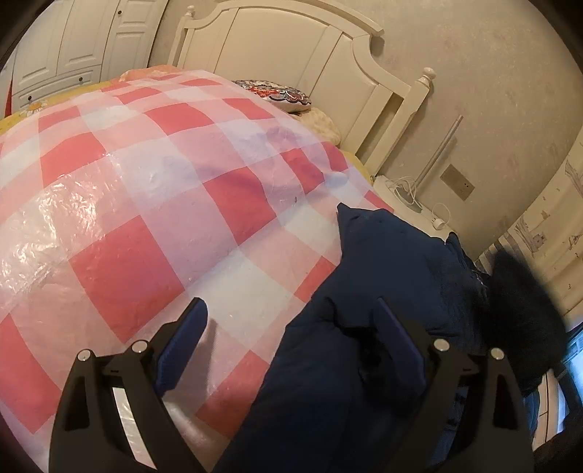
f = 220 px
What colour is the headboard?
The headboard is cream.
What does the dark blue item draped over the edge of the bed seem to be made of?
Fabric, possibly denim
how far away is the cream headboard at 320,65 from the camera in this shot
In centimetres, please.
79.0 cm
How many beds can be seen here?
One bed
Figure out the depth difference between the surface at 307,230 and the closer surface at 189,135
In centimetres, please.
5.3 cm
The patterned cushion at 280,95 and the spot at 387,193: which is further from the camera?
the spot at 387,193
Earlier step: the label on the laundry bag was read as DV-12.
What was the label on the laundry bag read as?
DV-12
